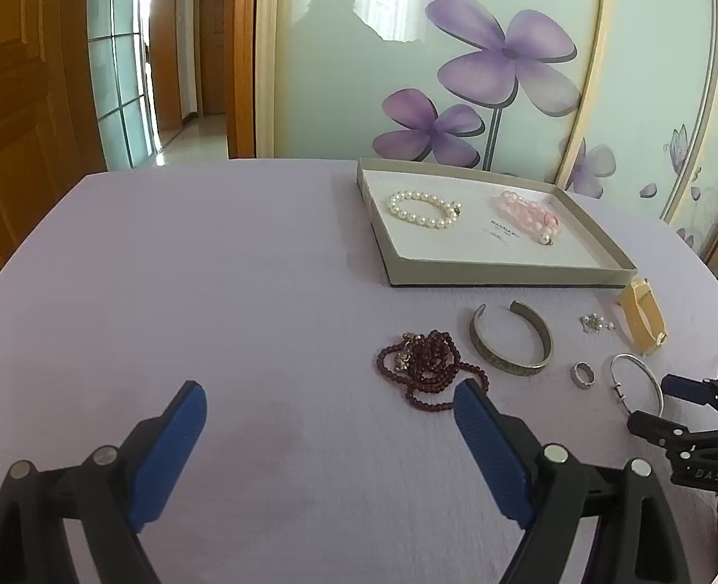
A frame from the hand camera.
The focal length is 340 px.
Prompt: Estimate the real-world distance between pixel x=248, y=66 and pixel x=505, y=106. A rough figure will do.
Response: 0.60 m.

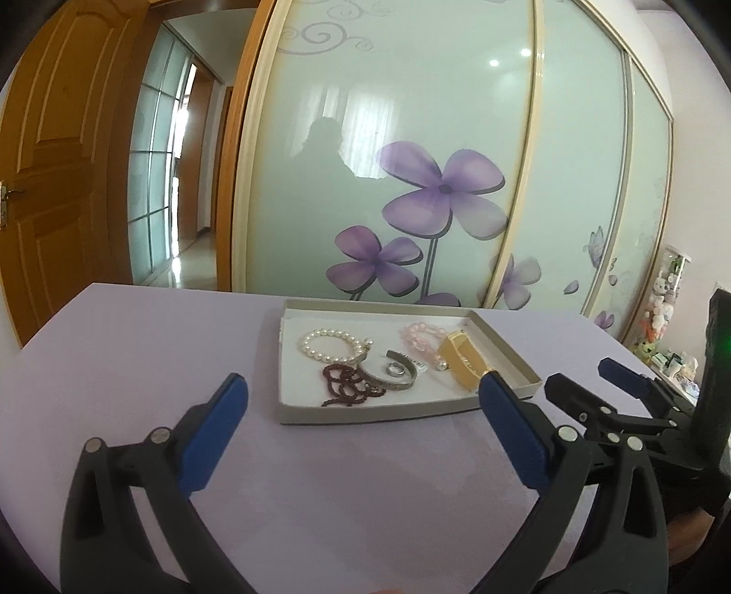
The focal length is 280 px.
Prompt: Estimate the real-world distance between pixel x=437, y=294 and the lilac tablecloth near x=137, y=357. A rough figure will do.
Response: 0.82 m.

